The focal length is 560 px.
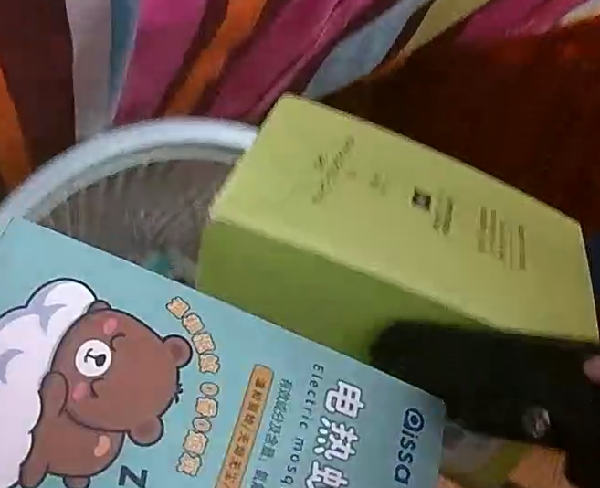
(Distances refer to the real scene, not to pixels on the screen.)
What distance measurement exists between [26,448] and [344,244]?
0.070m

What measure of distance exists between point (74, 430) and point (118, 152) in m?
0.189

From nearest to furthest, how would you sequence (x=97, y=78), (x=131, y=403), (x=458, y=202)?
1. (x=131, y=403)
2. (x=458, y=202)
3. (x=97, y=78)

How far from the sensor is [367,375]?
0.329 ft

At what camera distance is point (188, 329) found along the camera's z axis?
91mm

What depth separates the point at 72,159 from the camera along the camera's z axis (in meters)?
0.234

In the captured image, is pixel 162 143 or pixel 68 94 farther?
pixel 162 143

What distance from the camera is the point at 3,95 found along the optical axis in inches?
6.23

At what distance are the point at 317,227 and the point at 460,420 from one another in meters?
0.047

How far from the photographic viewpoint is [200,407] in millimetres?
85

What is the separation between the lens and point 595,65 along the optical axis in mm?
264

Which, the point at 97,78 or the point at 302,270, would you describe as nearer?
the point at 302,270

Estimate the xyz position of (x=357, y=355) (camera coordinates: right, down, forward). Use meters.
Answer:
(0.013, 0.024, 0.124)

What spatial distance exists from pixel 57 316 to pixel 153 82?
0.516ft

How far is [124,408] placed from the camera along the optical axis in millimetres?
80

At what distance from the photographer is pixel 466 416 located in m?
0.098

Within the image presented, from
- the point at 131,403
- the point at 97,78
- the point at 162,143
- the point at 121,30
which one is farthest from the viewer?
the point at 162,143

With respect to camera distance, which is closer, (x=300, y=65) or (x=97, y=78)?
(x=97, y=78)

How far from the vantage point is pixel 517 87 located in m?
0.312

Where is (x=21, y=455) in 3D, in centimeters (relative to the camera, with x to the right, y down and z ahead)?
(-3.9, 3.0, 6.9)

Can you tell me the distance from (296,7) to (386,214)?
0.120 metres

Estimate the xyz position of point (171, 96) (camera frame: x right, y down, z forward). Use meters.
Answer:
(-0.055, -0.068, 0.244)

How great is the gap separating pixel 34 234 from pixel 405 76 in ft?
1.176
